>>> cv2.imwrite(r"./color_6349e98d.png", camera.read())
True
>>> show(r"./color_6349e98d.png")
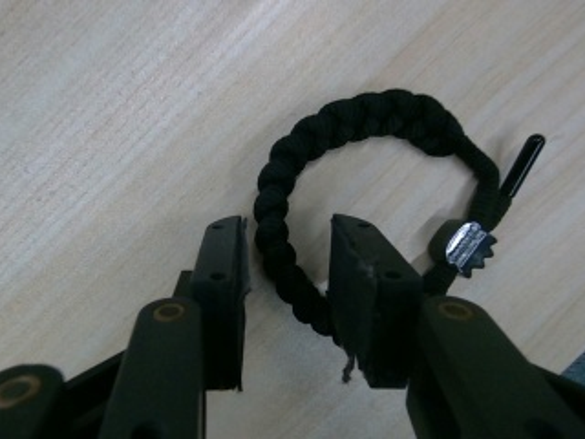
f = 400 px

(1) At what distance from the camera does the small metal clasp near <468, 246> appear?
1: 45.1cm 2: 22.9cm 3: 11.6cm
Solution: 3
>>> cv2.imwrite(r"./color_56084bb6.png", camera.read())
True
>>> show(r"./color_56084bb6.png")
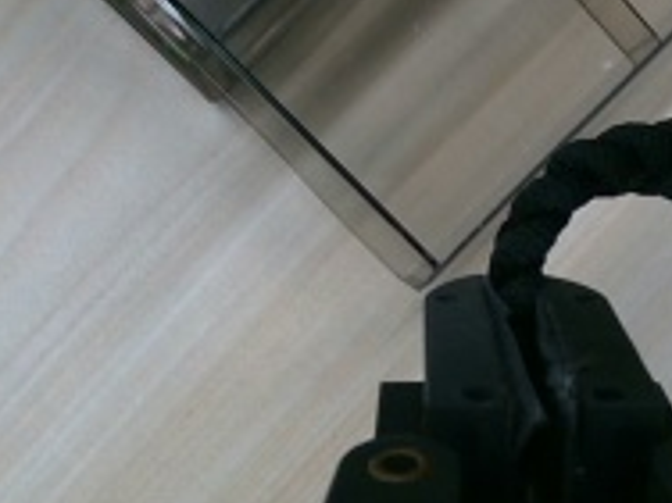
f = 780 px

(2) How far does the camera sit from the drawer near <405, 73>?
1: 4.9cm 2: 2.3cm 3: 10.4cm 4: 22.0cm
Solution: 4
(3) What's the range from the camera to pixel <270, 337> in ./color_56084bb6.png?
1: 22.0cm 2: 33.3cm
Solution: 1
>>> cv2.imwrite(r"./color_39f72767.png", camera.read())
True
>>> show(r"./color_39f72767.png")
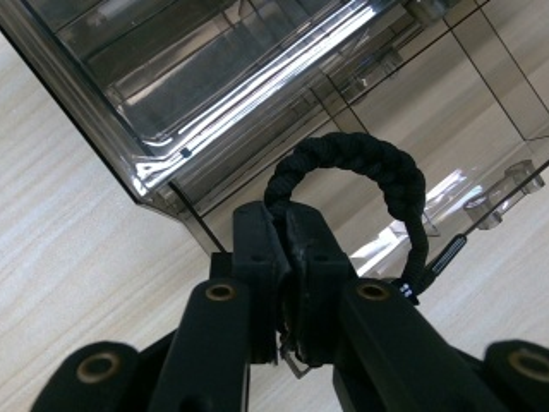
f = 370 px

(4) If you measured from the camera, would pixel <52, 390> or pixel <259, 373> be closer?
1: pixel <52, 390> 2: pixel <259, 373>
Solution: 1
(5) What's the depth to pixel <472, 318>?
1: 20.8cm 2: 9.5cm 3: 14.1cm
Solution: 1
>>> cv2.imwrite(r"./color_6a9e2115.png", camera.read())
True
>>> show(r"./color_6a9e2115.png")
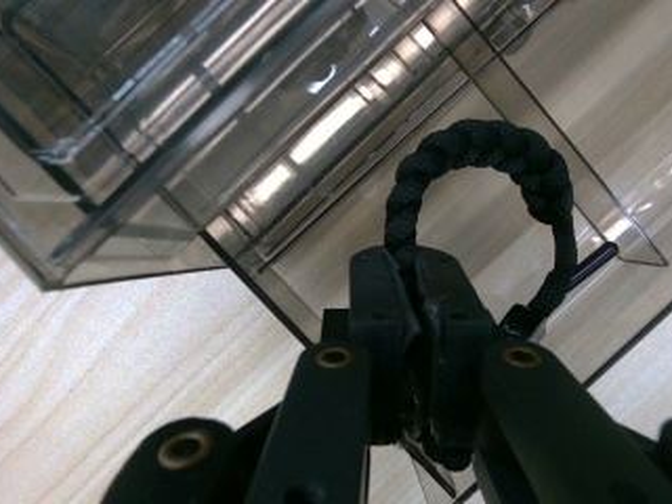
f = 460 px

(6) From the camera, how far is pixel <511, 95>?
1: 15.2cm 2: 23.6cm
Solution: 1
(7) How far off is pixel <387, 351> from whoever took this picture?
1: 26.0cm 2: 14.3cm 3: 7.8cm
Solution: 3
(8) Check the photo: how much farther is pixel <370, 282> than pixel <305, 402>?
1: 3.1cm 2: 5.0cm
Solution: 1
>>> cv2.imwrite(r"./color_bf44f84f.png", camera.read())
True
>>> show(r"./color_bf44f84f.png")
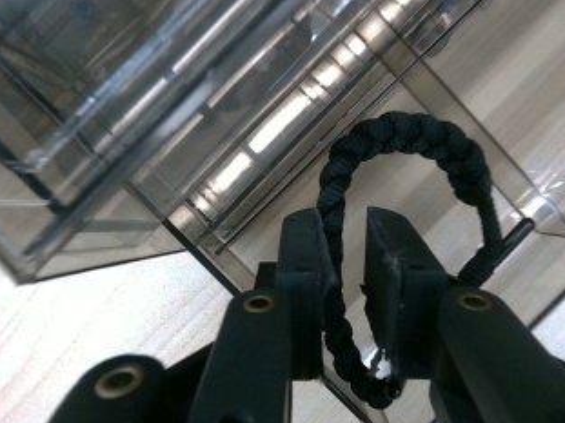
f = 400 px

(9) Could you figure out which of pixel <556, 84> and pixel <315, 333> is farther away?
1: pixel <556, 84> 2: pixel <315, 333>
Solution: 1
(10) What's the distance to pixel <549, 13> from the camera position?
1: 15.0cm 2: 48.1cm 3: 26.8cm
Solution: 1
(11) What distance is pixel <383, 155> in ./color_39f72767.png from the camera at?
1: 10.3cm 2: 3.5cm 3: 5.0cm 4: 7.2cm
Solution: 1
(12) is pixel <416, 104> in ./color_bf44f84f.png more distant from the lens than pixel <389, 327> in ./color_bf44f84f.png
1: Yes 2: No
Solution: 1
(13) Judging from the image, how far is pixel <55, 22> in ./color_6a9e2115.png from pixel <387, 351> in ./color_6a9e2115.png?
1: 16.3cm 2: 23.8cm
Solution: 1
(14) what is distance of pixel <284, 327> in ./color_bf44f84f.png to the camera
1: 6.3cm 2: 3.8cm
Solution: 1
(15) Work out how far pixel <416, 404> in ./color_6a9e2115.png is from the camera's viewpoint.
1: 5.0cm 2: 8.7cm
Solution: 2
